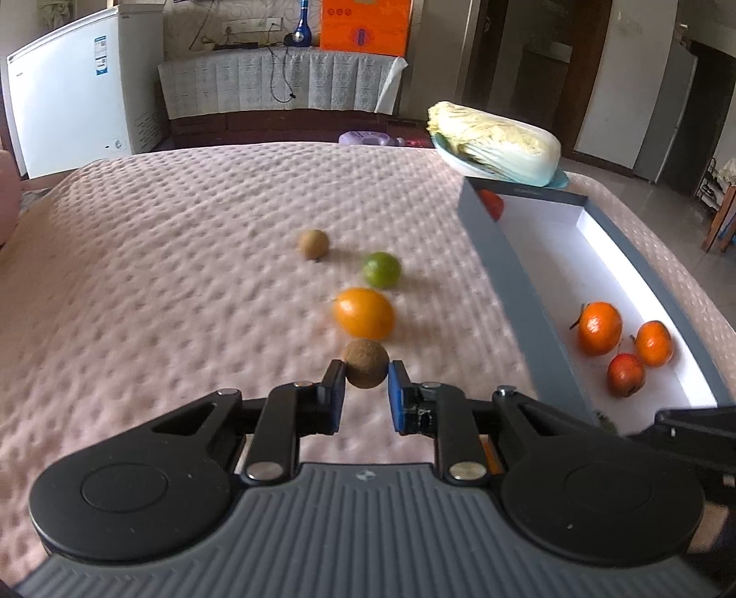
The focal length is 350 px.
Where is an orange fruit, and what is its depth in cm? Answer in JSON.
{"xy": [364, 312], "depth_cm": 20.6}
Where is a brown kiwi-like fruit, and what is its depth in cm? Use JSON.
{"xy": [366, 358], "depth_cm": 15.2}
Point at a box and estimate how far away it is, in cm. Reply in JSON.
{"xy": [353, 25], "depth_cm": 124.2}
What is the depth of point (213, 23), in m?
1.386
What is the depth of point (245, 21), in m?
1.424
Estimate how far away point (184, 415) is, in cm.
8.3
